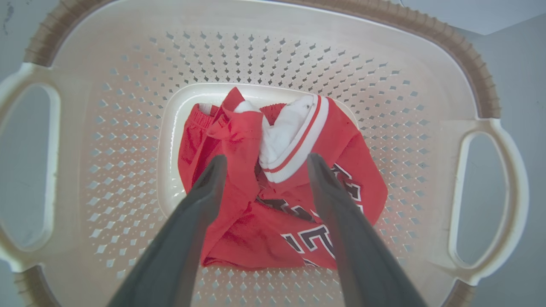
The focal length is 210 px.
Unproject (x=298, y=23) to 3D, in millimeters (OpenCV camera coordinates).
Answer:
(19, -90, 149)

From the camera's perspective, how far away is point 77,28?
0.388 ft

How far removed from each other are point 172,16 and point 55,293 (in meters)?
0.19

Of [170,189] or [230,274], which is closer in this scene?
[230,274]

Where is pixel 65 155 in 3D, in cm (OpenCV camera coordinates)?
(-13.8, 0.5, 13.5)

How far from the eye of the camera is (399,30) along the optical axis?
0.14 m

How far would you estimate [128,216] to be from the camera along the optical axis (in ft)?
0.64

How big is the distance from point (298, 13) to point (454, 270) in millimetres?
221

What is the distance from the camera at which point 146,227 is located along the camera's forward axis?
211mm

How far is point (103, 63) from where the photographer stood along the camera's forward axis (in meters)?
0.14

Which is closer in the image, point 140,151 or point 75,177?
point 75,177

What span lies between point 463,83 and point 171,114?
0.28 metres

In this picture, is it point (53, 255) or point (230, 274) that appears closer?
point (53, 255)

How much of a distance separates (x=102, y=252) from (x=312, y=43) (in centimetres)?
23.6

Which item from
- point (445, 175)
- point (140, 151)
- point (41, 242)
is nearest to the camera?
point (41, 242)

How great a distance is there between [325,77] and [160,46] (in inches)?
6.13

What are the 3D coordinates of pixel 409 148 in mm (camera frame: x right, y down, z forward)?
(139, 0, 208)

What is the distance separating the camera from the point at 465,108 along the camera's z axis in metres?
0.15

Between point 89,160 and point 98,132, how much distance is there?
22mm

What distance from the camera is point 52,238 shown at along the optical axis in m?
0.12

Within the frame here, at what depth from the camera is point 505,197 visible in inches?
12.40

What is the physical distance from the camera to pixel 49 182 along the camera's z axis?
0.417ft

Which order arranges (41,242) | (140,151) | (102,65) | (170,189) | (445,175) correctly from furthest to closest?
(170,189), (140,151), (445,175), (102,65), (41,242)
